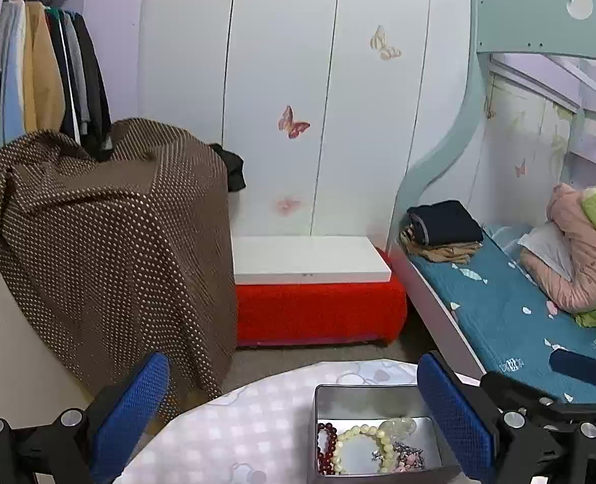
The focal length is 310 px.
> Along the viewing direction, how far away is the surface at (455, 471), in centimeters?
Roughly 18.9 cm.
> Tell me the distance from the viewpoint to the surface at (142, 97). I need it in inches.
Roughly 40.0 in.
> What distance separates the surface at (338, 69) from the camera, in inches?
Roughly 42.6 in.
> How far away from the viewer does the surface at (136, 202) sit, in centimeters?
Roughly 48.0 cm.
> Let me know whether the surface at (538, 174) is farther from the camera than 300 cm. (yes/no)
No.
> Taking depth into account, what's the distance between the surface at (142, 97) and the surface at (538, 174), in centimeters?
Roughly 199.1 cm.
